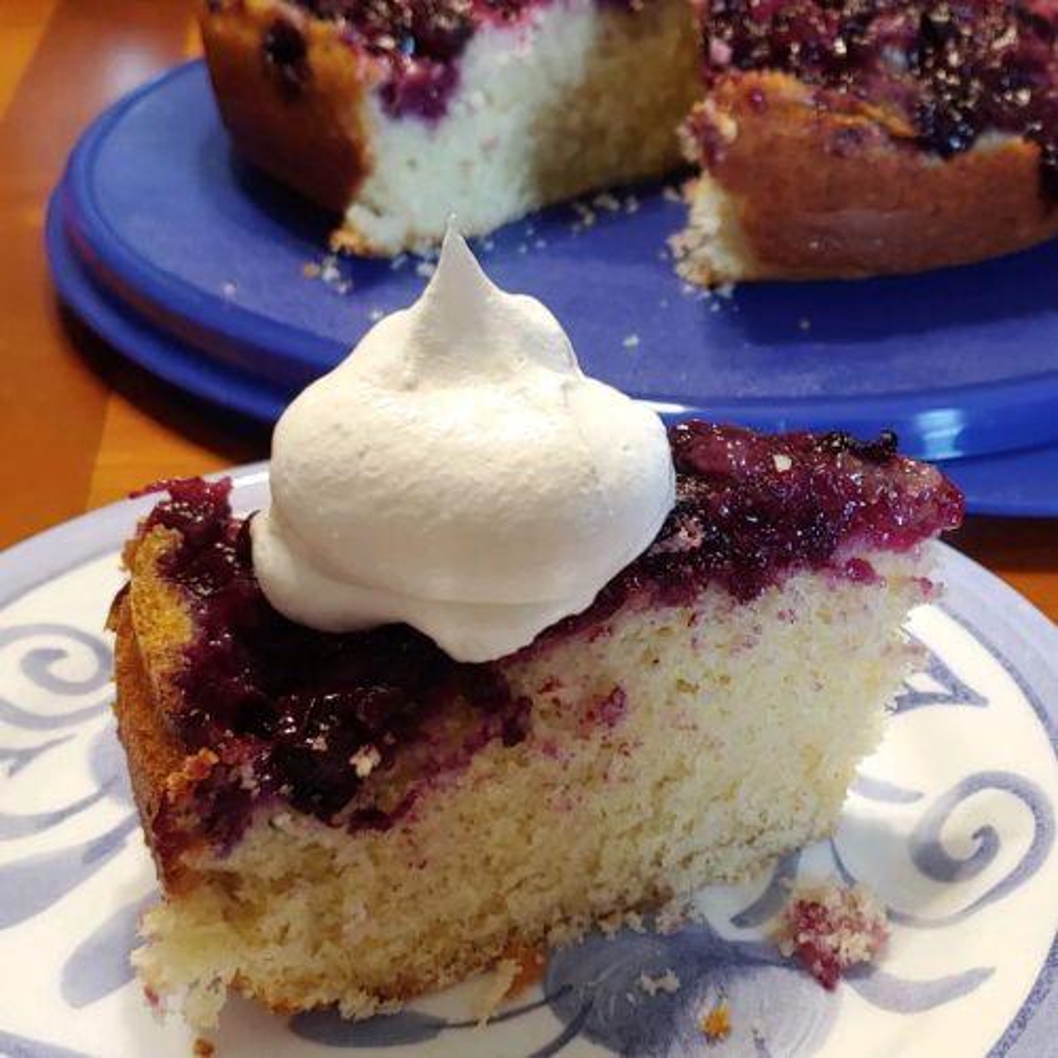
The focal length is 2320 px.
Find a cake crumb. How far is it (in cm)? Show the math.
Pixel: (830, 929)
Edge pixels: (775, 936), (887, 921)
Size in pixels = sqrt((887 - 775)**2 + (936 - 921)**2) = 113 px
Real size ~ 1.5 cm
Depth = focal length * real size / size in pixels = 2320 * 1.5 / 113 = 30.8 cm
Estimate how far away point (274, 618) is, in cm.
29.8
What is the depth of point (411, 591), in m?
0.287
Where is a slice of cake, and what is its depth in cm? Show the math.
Pixel: (494, 661)
Edge pixels: (144, 813), (938, 477)
Size in pixels = sqrt((938 - 144)**2 + (813 - 477)**2) = 862 px
Real size ~ 11.2 cm
Depth = focal length * real size / size in pixels = 2320 * 11.2 / 862 = 30.1 cm
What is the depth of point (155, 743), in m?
0.298
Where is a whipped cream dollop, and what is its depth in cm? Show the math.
Pixel: (460, 477)
Edge pixels: (257, 557), (637, 405)
Size in pixels = sqrt((637 - 257)**2 + (557 - 405)**2) = 409 px
Real size ~ 5.1 cm
Depth = focal length * real size / size in pixels = 2320 * 5.1 / 409 = 28.9 cm
